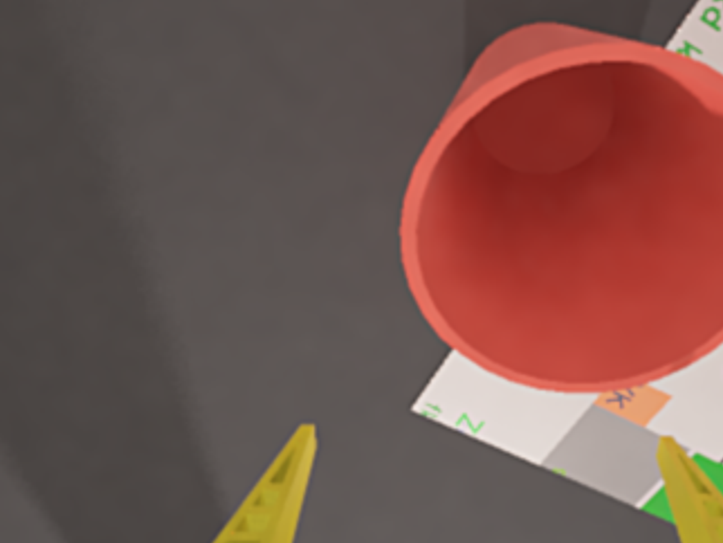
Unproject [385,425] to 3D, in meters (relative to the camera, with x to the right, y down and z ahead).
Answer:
(0.013, 0.070, 0.298)

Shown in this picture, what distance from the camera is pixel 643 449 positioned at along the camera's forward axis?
28.4 cm

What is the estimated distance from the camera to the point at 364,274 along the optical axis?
0.259m

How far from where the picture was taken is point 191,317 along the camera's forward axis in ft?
0.925

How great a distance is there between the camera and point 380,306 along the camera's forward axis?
26.5 cm

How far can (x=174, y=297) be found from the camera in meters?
0.278

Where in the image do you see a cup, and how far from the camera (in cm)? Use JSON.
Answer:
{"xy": [596, 212], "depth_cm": 18.9}

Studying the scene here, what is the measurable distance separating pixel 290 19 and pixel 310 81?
0.022m

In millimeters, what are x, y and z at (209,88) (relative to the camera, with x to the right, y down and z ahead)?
(-52, -65, 229)

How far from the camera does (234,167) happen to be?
9.57 inches

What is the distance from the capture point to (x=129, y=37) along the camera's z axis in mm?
224

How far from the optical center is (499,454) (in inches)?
11.75
